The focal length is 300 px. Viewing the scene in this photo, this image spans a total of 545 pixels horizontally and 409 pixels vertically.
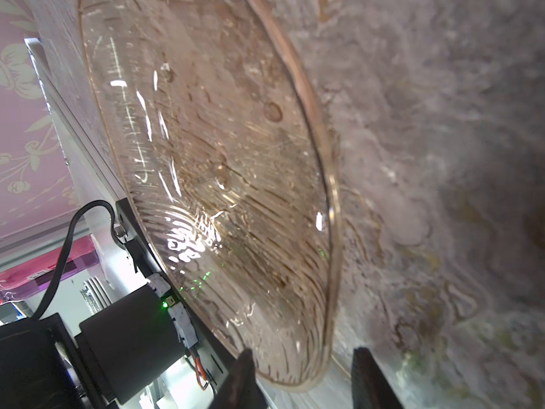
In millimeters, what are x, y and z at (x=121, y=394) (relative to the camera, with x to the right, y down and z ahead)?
(-101, 120, 214)

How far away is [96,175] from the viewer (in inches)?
13.39

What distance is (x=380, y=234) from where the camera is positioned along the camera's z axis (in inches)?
3.05

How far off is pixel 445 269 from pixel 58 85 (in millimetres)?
363

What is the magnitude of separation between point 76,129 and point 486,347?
0.382 m

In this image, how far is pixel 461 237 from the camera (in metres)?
0.059

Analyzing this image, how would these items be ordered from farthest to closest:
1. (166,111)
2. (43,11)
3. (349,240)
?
(43,11), (166,111), (349,240)

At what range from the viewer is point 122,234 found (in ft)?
0.921

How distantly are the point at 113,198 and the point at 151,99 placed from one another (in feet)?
0.694

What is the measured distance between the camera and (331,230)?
9.0cm

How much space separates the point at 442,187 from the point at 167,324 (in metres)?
0.227

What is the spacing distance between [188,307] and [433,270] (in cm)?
20.9

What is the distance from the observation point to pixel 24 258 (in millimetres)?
512

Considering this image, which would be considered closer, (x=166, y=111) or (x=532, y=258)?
(x=532, y=258)

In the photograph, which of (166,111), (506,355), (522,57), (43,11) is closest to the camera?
(522,57)

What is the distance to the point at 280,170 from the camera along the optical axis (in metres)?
0.097

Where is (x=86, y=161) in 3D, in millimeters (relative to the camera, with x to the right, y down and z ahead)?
(-206, -45, 352)

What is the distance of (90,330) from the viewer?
221mm

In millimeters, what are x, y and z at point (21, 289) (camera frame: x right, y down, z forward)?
(-450, 143, 586)

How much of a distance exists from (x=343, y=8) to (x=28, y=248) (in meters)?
0.605

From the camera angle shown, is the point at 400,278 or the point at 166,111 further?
the point at 166,111

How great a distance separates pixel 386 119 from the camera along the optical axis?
0.063 meters

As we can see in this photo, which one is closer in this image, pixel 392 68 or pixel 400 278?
pixel 392 68
